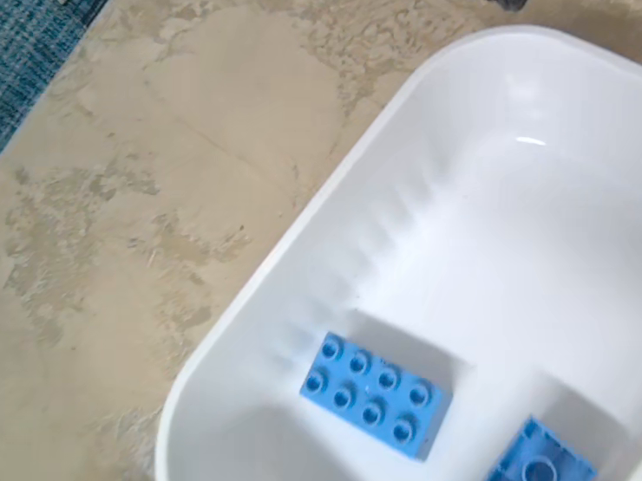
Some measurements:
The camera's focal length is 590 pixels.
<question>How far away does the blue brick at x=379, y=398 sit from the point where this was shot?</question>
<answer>26.2 cm.</answer>
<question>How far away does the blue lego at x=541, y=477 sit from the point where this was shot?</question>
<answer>23.0 cm.</answer>
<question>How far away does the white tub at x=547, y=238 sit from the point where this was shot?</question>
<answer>28.1 cm.</answer>
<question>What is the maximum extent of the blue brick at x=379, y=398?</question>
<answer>6.6 cm.</answer>
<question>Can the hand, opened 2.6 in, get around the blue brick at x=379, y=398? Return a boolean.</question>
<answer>True</answer>
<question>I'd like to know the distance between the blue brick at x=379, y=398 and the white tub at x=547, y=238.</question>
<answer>10.7 cm.</answer>
